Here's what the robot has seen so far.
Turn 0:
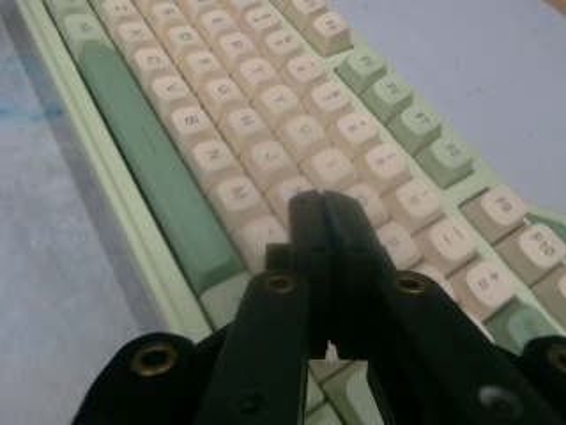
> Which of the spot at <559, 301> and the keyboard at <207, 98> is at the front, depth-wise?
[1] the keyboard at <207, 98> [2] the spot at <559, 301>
[2]
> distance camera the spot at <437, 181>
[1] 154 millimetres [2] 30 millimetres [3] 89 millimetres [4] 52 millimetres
[1]
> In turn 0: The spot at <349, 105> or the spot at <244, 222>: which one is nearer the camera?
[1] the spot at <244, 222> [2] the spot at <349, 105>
[1]
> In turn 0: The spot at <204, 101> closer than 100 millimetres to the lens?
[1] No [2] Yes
[1]
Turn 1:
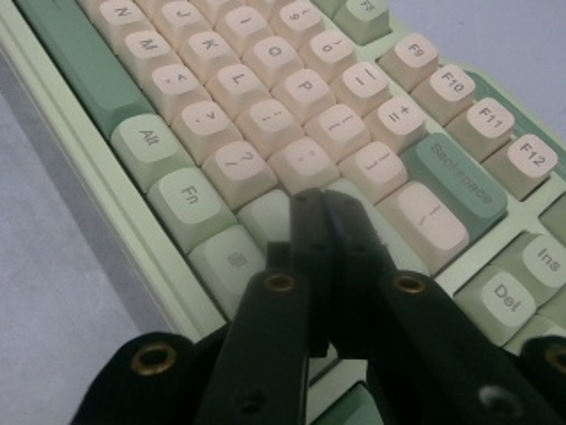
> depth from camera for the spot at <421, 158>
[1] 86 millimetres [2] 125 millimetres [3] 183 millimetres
[2]
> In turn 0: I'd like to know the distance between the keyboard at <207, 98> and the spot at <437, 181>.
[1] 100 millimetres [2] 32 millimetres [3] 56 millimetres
[1]
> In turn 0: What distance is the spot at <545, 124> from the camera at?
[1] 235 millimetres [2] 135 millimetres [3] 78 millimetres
[1]
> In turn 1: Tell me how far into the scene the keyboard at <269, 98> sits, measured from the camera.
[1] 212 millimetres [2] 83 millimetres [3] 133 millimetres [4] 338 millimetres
[3]
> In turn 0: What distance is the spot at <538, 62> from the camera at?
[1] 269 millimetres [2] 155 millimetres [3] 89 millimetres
[1]
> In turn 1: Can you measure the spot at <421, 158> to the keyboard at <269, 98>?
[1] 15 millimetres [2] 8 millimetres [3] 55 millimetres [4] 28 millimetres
[3]
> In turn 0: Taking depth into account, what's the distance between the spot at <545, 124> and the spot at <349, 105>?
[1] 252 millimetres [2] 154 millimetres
[2]
